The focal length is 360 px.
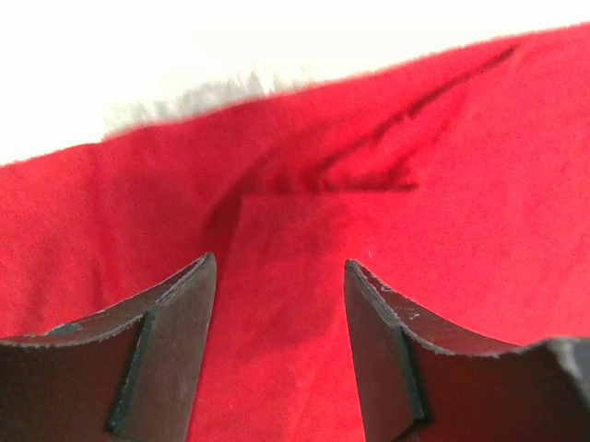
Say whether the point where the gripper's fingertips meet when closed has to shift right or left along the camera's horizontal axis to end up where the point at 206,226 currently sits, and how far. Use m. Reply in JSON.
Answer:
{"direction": "left", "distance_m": 0.037}

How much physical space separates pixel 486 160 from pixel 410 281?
0.320ft

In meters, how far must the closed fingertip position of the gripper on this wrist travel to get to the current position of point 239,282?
0.046

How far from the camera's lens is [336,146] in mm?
195

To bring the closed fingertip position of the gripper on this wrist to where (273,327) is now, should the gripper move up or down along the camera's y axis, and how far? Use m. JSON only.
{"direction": "down", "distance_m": 0.041}

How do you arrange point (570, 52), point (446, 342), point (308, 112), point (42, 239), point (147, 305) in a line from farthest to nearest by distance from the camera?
point (570, 52), point (308, 112), point (42, 239), point (147, 305), point (446, 342)

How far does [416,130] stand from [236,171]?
109mm

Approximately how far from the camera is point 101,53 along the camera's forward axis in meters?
0.150

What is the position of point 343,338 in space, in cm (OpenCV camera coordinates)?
(3.2, 7.3, 22.9)

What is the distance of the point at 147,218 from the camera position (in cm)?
16.4

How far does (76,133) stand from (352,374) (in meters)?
0.211

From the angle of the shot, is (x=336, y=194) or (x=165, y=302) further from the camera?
(x=336, y=194)

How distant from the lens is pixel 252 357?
205 millimetres

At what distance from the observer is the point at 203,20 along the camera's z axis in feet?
0.531

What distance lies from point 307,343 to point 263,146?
0.393 ft

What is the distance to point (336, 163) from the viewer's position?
7.70 inches

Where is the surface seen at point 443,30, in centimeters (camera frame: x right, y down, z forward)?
(8.9, -11.4, 21.2)

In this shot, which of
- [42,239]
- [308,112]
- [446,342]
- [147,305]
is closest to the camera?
[446,342]

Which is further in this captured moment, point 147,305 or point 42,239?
point 42,239

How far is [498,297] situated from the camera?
283 millimetres

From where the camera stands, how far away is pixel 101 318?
0.273 feet

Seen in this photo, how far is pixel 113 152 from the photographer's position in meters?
0.154

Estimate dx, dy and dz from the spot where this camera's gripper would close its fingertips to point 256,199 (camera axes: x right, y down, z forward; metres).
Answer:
(-0.012, -0.029, 0.028)

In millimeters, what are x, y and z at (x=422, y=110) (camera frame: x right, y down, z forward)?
(74, -65, 206)

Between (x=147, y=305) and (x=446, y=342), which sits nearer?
(x=446, y=342)

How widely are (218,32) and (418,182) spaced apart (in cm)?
14.2

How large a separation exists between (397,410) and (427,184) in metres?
0.179
